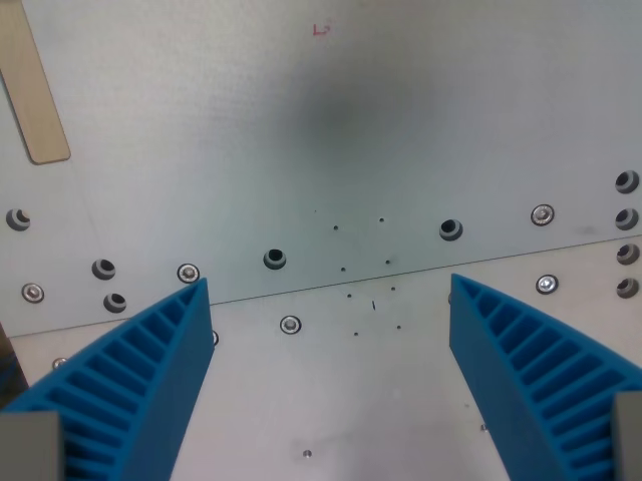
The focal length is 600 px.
Tell me how far into the scene the grey metal plate located at (331, 130) sits, measured from the camera. In centimetres, please. Roughly is fine. -> 43 centimetres.
Is a tan wooden strip visible? (yes/no) -> Yes.
